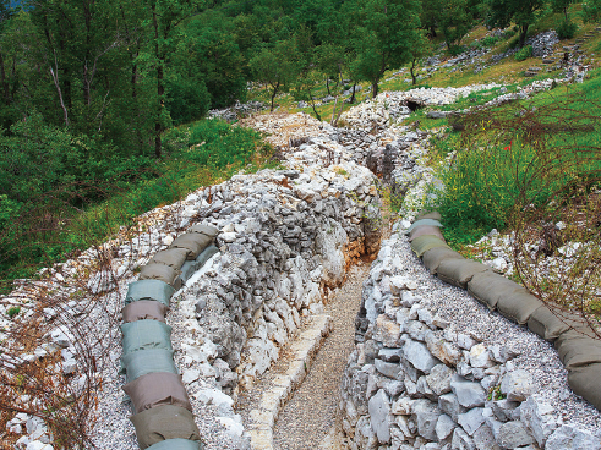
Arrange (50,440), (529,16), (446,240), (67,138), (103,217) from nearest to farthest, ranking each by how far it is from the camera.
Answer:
(50,440), (446,240), (103,217), (67,138), (529,16)

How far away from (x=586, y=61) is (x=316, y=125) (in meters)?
16.4

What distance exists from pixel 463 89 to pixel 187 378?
24.4 m

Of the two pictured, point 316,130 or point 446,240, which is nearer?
point 446,240

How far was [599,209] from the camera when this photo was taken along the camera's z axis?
6.70 meters

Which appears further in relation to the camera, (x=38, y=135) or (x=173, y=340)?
(x=38, y=135)

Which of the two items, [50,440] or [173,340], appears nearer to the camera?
[50,440]

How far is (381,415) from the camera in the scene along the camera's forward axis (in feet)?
20.9

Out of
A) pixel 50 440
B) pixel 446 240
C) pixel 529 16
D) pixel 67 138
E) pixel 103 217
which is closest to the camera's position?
pixel 50 440

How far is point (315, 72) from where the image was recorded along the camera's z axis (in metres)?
41.9

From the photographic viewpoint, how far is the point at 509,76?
27.7m

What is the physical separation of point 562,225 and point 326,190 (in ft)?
22.4

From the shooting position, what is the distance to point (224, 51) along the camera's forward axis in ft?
140

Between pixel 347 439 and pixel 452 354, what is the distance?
2862mm

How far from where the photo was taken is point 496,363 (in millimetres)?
5033

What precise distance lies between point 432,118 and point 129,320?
56.6ft

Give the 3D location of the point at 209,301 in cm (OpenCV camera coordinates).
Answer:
(-157, 133, 753)

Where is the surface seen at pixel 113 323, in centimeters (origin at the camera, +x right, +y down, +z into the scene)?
(-293, 154, 683)

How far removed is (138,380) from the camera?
211 inches

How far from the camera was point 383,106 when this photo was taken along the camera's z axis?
2363cm

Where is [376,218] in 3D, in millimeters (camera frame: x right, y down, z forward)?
(2530, -225, 14269)

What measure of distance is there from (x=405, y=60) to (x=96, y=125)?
2020 centimetres

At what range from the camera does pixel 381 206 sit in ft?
49.3
